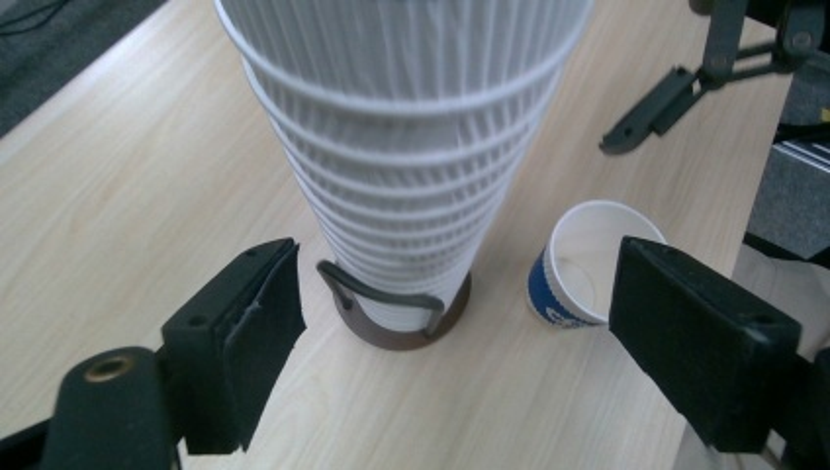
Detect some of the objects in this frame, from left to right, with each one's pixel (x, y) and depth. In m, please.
1. brown cup holder: [431, 302], 0.213 m
2. blue and white paper cup: [570, 284], 0.344 m

